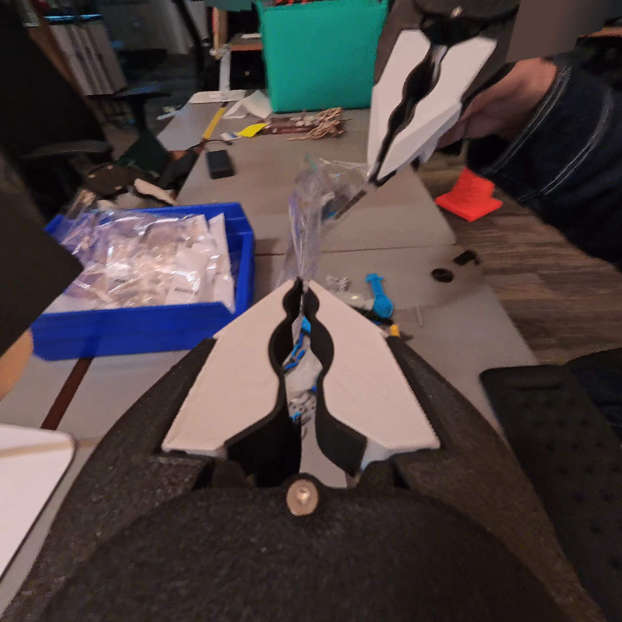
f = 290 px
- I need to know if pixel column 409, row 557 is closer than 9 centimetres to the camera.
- yes
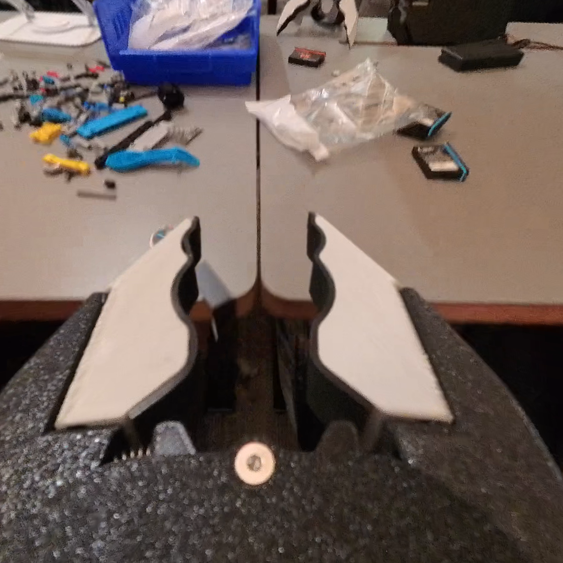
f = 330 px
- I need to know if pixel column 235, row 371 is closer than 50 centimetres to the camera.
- no
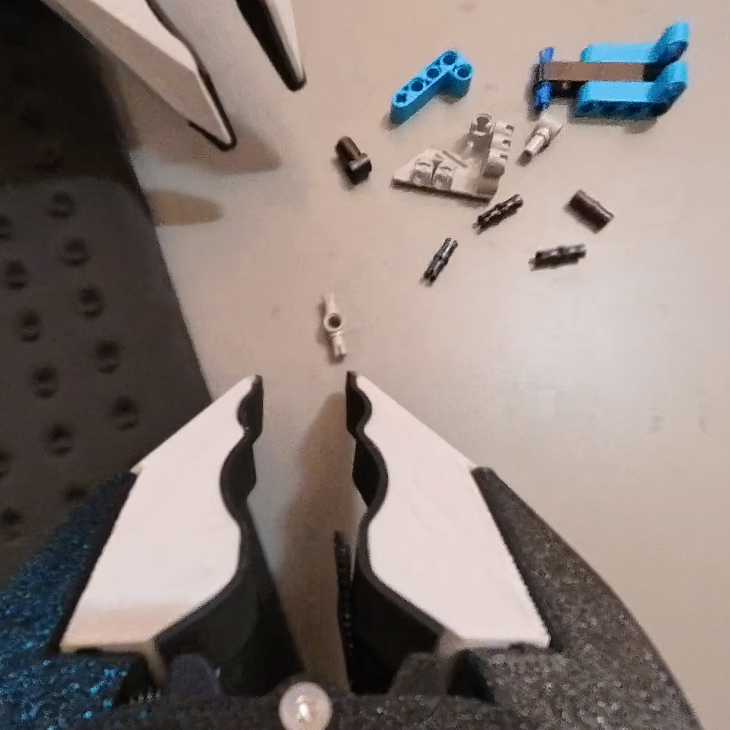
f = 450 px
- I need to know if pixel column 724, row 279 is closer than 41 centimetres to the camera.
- yes
